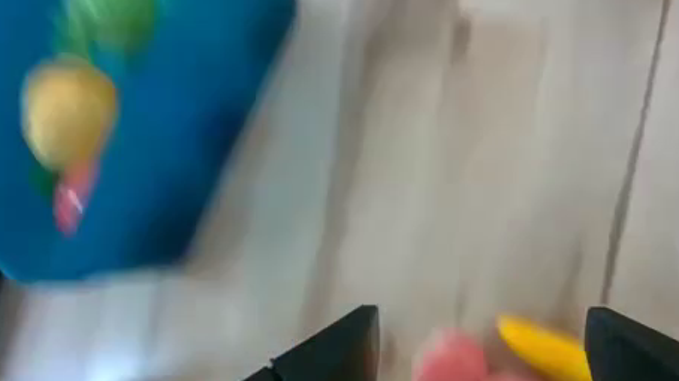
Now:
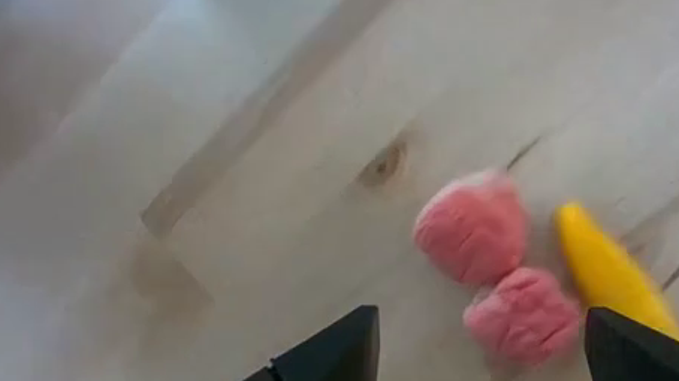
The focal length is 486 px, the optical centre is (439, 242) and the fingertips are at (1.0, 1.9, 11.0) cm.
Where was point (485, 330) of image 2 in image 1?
out of view
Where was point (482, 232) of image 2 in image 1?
[449, 374]
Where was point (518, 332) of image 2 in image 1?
out of view
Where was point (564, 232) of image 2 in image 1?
[504, 339]
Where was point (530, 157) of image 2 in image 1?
[468, 302]
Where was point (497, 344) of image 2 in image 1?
out of view
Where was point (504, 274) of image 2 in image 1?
out of view
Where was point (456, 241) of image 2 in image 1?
out of view
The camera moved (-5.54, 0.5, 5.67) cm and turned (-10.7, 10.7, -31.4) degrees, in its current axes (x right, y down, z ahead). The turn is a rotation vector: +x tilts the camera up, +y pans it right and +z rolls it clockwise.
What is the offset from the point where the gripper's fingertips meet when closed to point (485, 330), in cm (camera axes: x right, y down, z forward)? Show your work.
In image 1: out of view, so can't triangulate
Depth ≈ 12.2 cm
Right of the camera = (x − centre x) × depth / focal length = (485 − 439) × 12.2 / 486 = 1.2 cm
Down from the camera = (y − centre y) × depth / focal length = (330 − 242) × 12.2 / 486 = 2.2 cm
From the fingertips = (right, down, depth) − fingertips = (1.2, 2.2, 12.2) − (1.0, 1.9, 11.0) = (0.2, 0.3, 1.2) cm
Would the fingertips close on that exact spot? maybe
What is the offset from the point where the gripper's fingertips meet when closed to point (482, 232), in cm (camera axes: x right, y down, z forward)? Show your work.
In image 1: (449, 374)
Lens distortion: small
With the camera's turn undone = (449, 374) rotated by (10.7, -10.7, 31.4) degrees = (317, 248)
Parallax in x = 317 − 482 = -165 px
Pixels from centre = 317 − 439 = -122 px
Depth = (focal length × move right − pixels from centre × move ahead) / parallax = (486 × (-5.54) − (-122) × 5.67) / (-165) = (-2692.44 − (-691.74)) / (-165) = -2000.7 / (-165) = 12.1 cm
Right of the camera = (x − centre x) × depth / focal length = (482 − 439) × 12.1 / 486 = 1.1 cm
Down from the camera = (y − centre y) × depth / focal length = (232 − 242) × 12.1 / 486 = -0.2 cm
From the fingertips = (right, down, depth) − fingertips = (1.1, -0.2, 12.1) − (1.0, 1.9, 11.0) = (0.1, -2.1, 1.1) cm
Would the fingertips close on that exact spot? no
